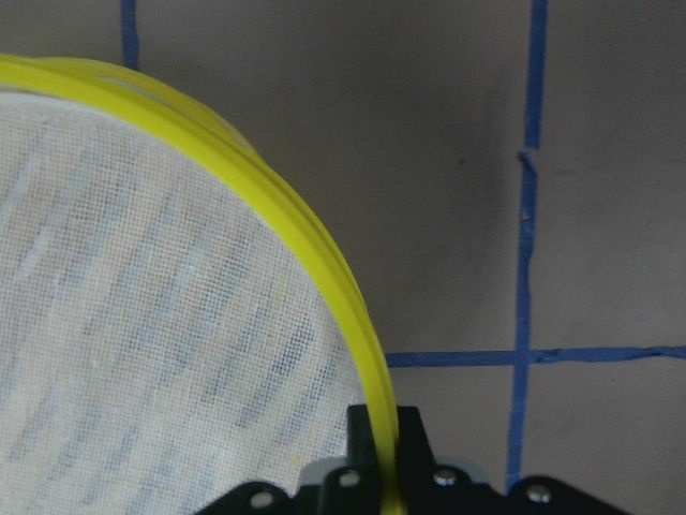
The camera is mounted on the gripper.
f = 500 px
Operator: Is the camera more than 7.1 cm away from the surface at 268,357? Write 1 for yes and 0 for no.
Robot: 1
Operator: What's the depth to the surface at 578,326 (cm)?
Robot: 32.6 cm.
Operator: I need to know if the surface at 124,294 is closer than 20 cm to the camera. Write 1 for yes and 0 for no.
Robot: 1
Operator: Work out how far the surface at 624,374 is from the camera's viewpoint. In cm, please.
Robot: 33.3 cm.
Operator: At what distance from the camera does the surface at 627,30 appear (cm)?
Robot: 29.9 cm.
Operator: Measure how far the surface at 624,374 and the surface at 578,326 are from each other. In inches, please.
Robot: 1.9 in.
